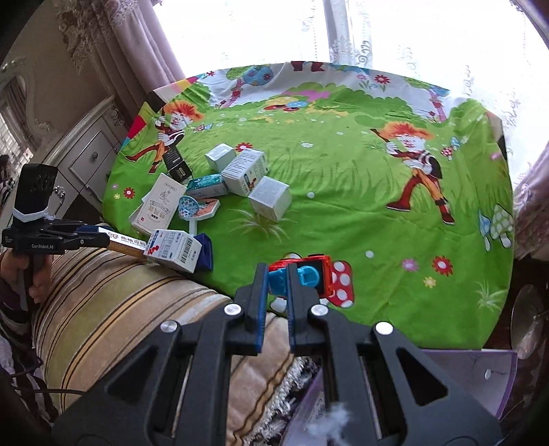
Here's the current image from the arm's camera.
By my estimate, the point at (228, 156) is 14.3 inches from the camera.
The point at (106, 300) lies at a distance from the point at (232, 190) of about 9.8 inches.
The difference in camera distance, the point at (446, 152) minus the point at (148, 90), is -10.2 inches.
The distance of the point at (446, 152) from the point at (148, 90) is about 36.1 inches.
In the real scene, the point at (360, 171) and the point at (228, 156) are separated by 9.0 inches, point to point.
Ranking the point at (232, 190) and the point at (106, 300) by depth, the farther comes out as the point at (232, 190).
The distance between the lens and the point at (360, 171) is 12.7 inches.
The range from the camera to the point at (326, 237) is 10.5 inches.
